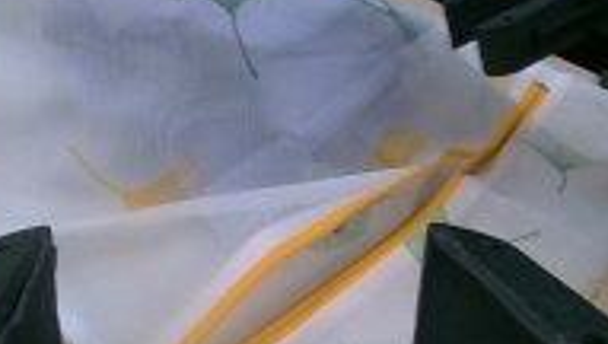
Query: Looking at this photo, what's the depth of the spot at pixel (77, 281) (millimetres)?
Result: 254 millimetres.
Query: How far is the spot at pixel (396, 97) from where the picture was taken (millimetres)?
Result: 383 millimetres.
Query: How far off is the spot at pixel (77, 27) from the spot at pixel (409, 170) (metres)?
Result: 0.168 metres.
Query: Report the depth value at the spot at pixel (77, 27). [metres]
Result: 0.295 metres.
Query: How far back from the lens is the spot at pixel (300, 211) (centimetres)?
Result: 30.0 centimetres.
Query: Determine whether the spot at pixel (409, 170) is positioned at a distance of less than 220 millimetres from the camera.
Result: Nope.
